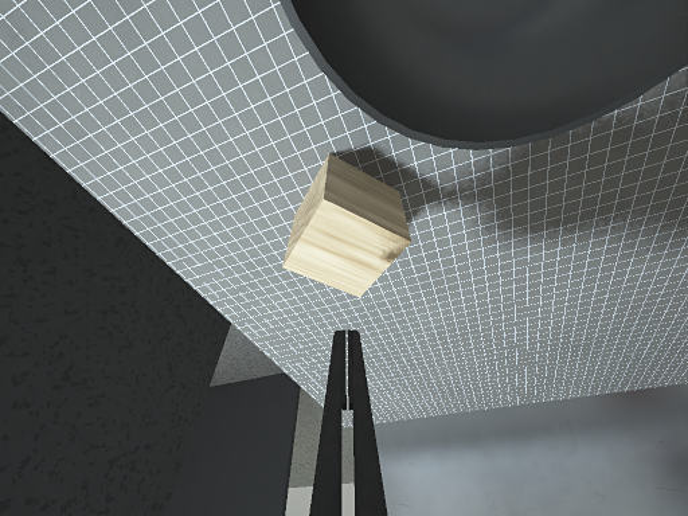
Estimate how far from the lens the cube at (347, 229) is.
Measured from the camera, the cube at (347, 229) is 130 millimetres away.
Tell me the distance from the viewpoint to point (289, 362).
Point (289, 362) is at a depth of 296 millimetres.
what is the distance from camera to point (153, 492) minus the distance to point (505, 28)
Point (153, 492) sits deeper in the scene than point (505, 28), by 316 millimetres.
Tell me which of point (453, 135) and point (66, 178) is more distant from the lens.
Between point (453, 135) and point (66, 178), the more distant from the lens is point (66, 178).
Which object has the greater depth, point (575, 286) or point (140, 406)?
Of point (575, 286) and point (140, 406), the one sitting further away is point (140, 406).
